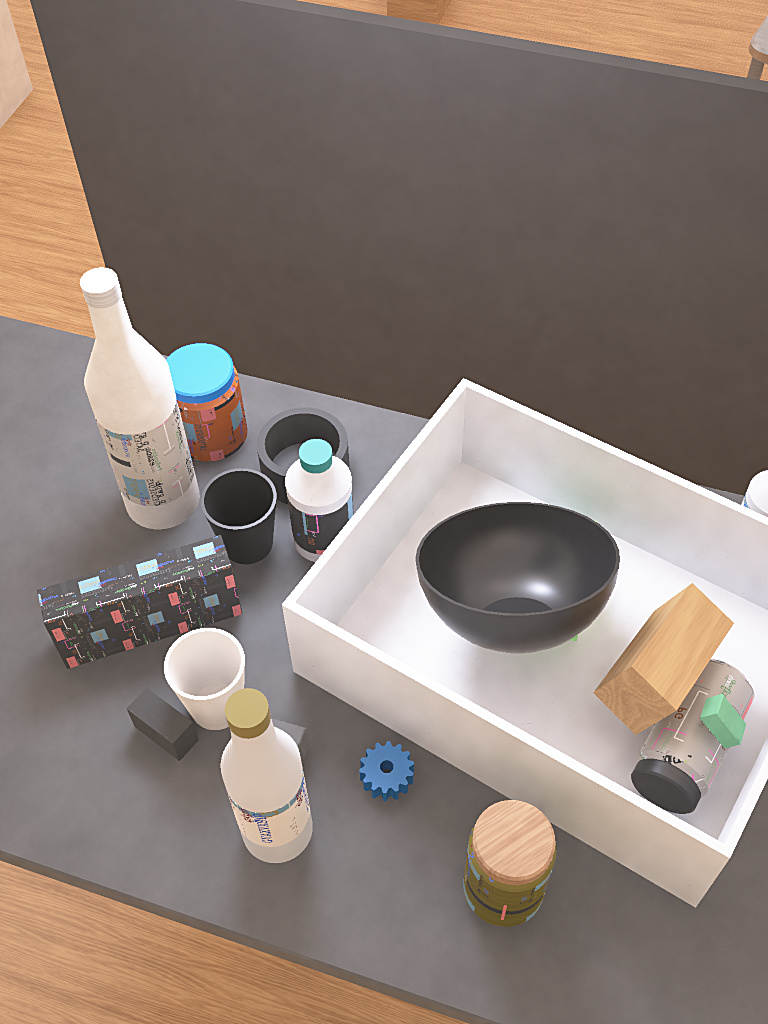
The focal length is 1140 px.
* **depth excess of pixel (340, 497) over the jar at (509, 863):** 22.0 centimeters
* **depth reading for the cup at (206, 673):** 103.0 centimeters
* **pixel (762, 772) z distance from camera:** 86.4 centimeters
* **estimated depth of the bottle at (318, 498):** 104.4 centimeters
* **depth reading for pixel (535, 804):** 95.8 centimeters
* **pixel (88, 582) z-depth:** 101.5 centimeters
